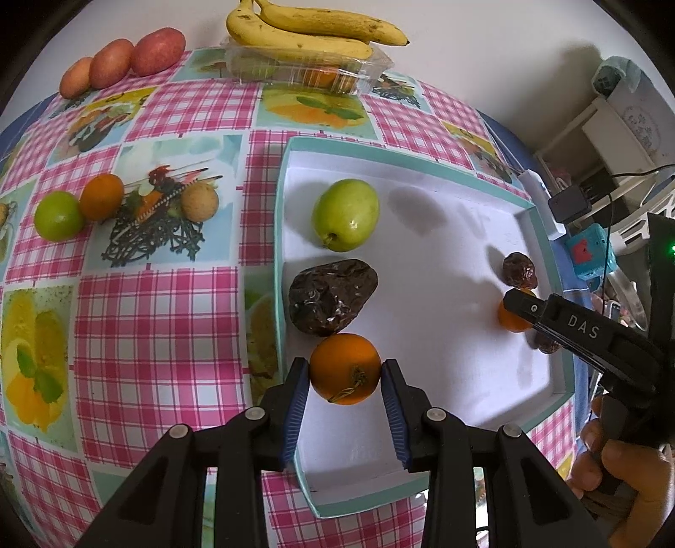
Weighing point (394, 265) against point (287, 288) for camera distance, the nearer is point (287, 288).
By my estimate, the dark wrinkled date @ (331, 297) is 123 millimeters from the camera.
Out of the small orange @ (345, 366) and the green fruit @ (346, 215), closest to the camera is the small orange.
The distance separating the dark wrinkled date @ (331, 297) and the small orange @ (345, 366) is roughly 34 millimeters.
The range from the camera to point (530, 141) is 432 millimeters.
The distance from the camera to point (558, 256) is 292 millimeters.
